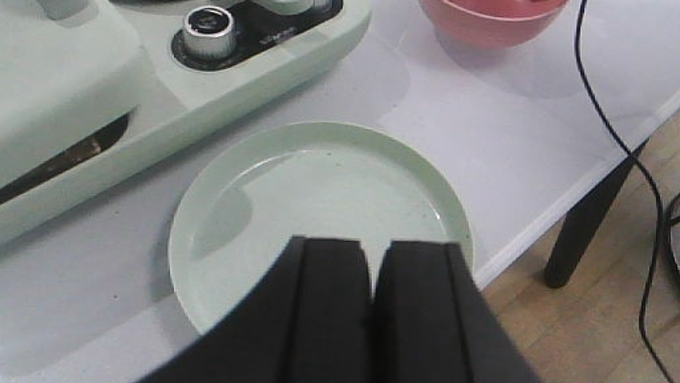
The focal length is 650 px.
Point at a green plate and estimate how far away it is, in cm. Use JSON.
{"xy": [306, 180], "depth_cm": 44.4}
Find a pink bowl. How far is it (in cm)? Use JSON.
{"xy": [489, 1], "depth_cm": 58.5}
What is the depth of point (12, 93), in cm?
33.1
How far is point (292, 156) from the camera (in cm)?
45.4
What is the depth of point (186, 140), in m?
0.419
